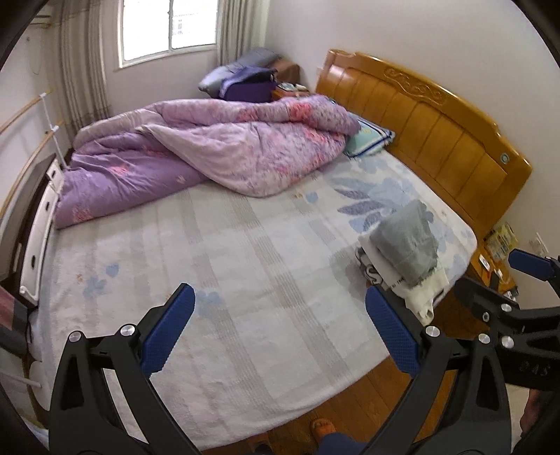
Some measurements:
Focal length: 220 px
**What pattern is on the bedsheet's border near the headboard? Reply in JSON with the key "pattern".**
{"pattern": "floral"}

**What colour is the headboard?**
The headboard is golden brown.

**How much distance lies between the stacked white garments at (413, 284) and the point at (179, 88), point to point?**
3191 millimeters

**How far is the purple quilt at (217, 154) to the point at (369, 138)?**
912 millimeters

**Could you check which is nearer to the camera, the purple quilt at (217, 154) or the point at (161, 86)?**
the purple quilt at (217, 154)

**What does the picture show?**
A bed seen from above, with a rumpled quilt along its far side, a small pile of folded fabric near the headboard, and black gripper parts in the foreground.

